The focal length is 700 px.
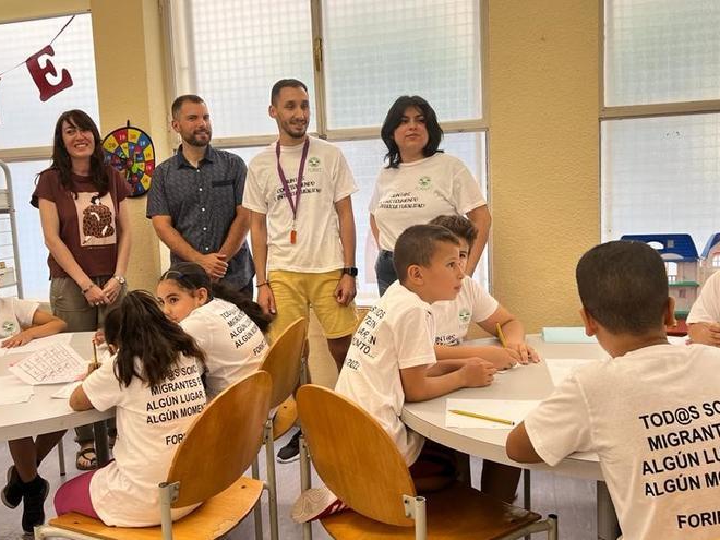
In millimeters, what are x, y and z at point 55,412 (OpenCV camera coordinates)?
(-764, 358, 1720)

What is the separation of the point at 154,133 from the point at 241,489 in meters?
2.56

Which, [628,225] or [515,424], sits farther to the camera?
[628,225]

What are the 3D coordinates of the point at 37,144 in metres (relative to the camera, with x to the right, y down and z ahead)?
(-2.00, -0.78, 4.25)

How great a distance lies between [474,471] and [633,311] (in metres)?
1.98

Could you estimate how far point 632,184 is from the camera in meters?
3.50

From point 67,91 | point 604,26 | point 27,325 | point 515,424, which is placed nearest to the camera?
point 515,424

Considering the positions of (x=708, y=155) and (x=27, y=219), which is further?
(x=27, y=219)

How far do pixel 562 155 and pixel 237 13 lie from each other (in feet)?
6.38

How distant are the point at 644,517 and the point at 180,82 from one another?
3564mm

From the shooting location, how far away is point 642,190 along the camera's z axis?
11.5 feet

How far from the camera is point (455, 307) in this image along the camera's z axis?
2.36m

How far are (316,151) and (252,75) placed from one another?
1.06 meters

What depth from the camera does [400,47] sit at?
12.1 ft

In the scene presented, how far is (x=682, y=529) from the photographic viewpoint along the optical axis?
44.5 inches

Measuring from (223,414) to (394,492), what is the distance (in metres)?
0.42

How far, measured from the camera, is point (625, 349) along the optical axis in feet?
4.08

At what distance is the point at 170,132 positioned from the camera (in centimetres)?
401

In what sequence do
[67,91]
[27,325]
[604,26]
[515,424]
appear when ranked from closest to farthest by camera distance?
[515,424] < [27,325] < [604,26] < [67,91]

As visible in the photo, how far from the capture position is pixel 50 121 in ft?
13.9

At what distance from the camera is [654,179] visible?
348 centimetres

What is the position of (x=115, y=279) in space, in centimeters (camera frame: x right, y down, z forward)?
(-112, 4, 314)

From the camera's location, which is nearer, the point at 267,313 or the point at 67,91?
the point at 267,313
